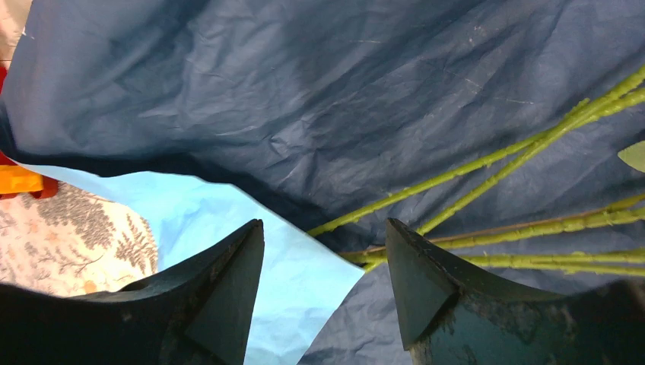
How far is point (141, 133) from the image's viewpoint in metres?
0.23

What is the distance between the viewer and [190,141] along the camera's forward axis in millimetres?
233

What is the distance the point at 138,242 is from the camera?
296 millimetres

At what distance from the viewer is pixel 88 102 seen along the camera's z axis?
0.20 meters

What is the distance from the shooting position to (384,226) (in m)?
0.21

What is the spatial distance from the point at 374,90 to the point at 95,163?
7.80 inches

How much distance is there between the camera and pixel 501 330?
51 millimetres

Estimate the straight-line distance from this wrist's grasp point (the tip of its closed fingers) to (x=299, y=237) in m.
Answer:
0.06

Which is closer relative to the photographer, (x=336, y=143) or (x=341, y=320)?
(x=336, y=143)

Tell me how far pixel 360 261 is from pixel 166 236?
158mm

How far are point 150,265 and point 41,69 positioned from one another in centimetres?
18.3

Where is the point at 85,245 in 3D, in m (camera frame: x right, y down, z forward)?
(-0.240, 0.060, 0.325)

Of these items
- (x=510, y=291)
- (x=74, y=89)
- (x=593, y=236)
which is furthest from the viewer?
(x=74, y=89)

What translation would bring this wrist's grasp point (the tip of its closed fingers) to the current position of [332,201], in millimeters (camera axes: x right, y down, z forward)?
(5, -8, 64)

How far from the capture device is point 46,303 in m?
0.04

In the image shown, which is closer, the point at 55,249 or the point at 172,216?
the point at 172,216

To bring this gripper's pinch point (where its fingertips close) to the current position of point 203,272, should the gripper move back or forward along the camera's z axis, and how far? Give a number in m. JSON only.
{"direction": "back", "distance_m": 0.063}

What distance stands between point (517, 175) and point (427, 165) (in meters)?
0.05

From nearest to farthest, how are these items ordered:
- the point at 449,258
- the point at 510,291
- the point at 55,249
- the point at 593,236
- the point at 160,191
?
the point at 510,291 → the point at 449,258 → the point at 593,236 → the point at 160,191 → the point at 55,249

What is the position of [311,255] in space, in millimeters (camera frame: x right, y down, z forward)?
(-9, 43, 205)

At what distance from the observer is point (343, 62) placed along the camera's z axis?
0.638ft

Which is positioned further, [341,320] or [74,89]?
[341,320]

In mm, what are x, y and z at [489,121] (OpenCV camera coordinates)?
(87, -35, 174)

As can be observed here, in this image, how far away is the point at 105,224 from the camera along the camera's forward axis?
307mm

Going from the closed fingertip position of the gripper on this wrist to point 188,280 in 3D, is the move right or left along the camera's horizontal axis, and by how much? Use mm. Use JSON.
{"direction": "left", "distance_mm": 32}

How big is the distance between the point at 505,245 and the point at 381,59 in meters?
0.13

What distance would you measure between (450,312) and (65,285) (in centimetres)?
42.8
